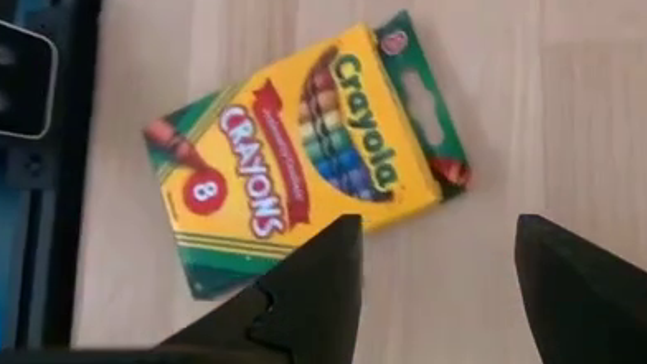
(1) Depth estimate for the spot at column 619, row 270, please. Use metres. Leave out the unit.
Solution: 0.074
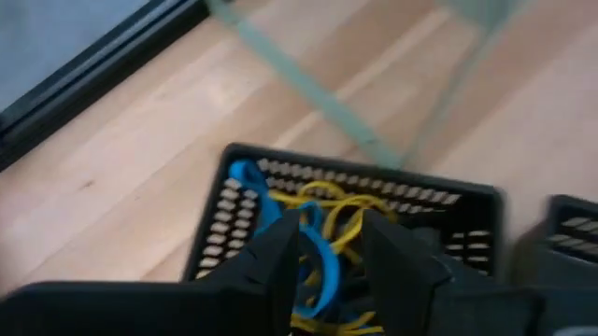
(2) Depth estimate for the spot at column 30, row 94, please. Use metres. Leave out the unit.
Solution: 0.266
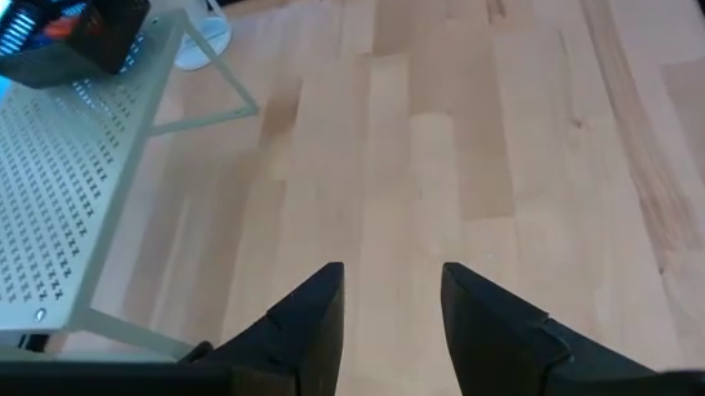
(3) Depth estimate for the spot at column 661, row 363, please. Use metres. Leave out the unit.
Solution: 0.278
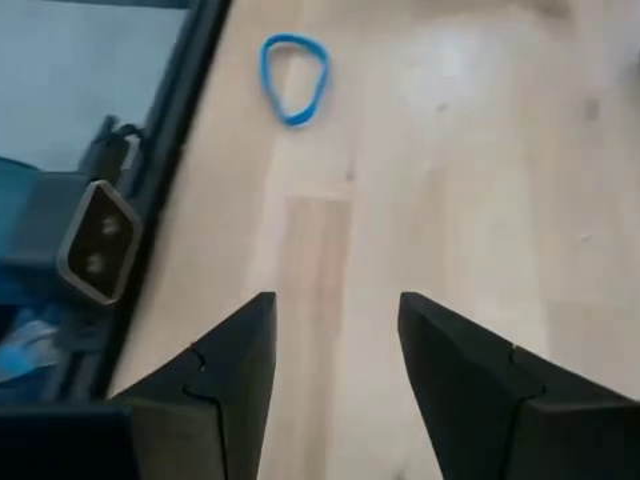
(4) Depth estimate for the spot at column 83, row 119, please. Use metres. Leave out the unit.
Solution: 1.272
